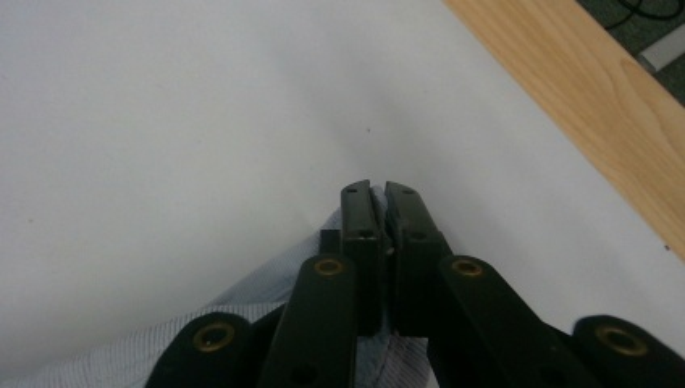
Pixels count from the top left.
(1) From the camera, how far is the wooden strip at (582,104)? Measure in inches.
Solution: That's 8.3 inches.
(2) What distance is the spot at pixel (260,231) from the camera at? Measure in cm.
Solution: 15.3 centimetres from the camera.
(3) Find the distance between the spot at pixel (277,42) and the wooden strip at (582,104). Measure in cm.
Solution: About 18.3 centimetres.
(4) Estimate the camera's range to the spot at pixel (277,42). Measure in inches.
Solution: It's roughly 7.1 inches from the lens.
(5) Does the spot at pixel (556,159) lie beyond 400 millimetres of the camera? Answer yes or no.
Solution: no
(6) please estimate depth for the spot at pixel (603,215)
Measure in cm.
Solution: About 17.1 centimetres from the camera.
